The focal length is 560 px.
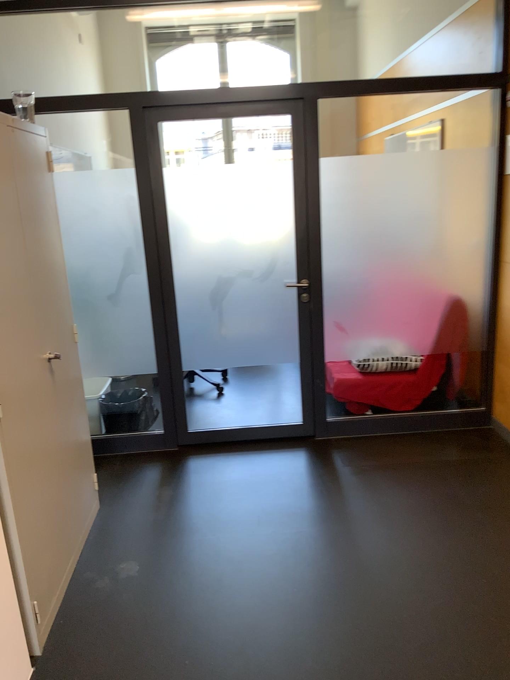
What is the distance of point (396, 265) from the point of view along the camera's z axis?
11.3 feet

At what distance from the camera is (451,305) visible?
11.7 ft

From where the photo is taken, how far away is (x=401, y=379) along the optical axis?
3684mm

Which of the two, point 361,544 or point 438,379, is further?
point 438,379

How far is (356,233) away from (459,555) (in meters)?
1.85

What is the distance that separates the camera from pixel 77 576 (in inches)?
95.6

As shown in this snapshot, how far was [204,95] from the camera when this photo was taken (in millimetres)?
3162

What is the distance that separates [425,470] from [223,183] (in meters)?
2.01

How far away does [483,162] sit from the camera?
336cm

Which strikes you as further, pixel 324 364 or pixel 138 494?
pixel 324 364

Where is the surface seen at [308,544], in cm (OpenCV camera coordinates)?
(25, 96, 256)

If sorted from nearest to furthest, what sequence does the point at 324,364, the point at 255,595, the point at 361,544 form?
the point at 255,595, the point at 361,544, the point at 324,364

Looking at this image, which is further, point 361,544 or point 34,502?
point 361,544

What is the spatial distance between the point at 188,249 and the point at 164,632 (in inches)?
81.7

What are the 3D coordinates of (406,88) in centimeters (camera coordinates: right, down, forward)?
(87, -139, 321)

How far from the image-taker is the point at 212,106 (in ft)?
10.4

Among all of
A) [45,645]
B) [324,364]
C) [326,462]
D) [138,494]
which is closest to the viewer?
[45,645]

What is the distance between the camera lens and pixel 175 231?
3.37 meters

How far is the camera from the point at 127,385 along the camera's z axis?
3.84 meters

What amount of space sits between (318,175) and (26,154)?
171cm

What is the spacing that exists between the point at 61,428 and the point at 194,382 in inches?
48.8

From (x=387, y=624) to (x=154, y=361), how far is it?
6.52 ft

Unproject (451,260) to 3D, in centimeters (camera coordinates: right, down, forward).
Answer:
(122, -44, 347)
